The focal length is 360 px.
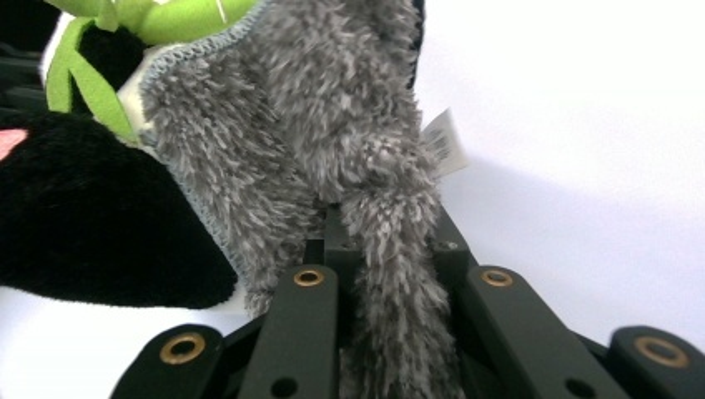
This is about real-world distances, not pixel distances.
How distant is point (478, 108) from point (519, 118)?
2.2 cm

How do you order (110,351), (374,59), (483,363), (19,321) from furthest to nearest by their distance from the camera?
1. (19,321)
2. (110,351)
3. (374,59)
4. (483,363)

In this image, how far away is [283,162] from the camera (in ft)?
0.316

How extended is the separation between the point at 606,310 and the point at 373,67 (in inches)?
5.03

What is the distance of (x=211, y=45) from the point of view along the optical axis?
0.093m

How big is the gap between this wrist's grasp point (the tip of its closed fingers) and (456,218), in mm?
74

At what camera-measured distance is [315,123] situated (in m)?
0.090

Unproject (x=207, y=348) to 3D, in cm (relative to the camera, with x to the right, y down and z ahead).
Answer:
(-2.3, 2.3, 5.6)

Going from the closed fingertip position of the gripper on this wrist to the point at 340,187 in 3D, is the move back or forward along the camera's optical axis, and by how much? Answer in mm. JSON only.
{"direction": "back", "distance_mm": 22}

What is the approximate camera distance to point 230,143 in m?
0.094

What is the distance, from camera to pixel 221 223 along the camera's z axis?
9.5 cm

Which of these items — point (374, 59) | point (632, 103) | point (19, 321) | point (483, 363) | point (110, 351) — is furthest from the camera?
point (19, 321)

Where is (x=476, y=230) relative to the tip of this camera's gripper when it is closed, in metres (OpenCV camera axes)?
(0.049, 0.008, 0.055)

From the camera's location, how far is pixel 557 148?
16.6cm

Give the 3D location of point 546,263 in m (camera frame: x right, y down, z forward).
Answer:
(0.081, 0.027, 0.151)

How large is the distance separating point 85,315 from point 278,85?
10.44 inches

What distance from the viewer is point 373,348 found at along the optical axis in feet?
0.236

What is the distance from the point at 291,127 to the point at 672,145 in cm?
15.7

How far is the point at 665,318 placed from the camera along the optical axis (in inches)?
5.06

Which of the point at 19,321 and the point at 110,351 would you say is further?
the point at 19,321

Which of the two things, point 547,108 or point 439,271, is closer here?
point 439,271

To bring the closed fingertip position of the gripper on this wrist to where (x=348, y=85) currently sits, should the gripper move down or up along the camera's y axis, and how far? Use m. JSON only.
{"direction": "up", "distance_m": 0.034}

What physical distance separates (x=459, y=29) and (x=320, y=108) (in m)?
0.165

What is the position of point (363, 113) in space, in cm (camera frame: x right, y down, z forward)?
(0.3, -2.1, 8.8)

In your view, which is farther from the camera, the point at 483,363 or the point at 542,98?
the point at 542,98

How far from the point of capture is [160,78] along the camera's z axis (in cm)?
9.0
